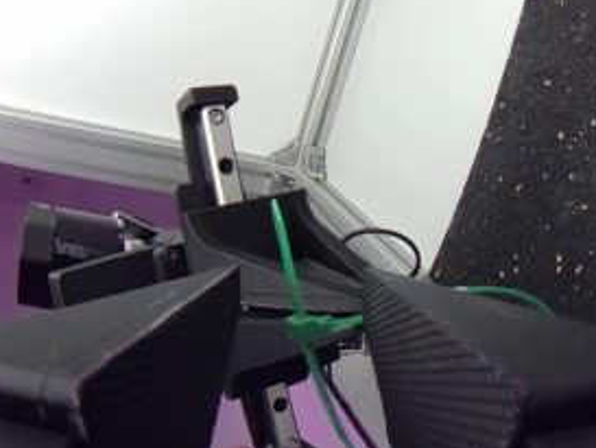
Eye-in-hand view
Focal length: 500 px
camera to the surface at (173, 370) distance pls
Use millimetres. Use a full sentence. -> The surface at (173, 370) lies at roughly 67 millimetres from the camera.
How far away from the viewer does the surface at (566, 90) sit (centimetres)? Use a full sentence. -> In camera coordinates, the surface at (566, 90) has a depth of 37.8 centimetres.
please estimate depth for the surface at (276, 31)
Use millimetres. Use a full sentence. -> Seen from the camera, the surface at (276, 31) lies at a depth of 742 millimetres.
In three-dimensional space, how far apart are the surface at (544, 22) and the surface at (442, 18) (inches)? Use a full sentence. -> The direct distance between the surface at (544, 22) and the surface at (442, 18) works out to 7.2 inches.
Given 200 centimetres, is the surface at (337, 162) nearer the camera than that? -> yep
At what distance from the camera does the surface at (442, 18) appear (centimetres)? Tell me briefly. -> The surface at (442, 18) is at a depth of 55.9 centimetres.
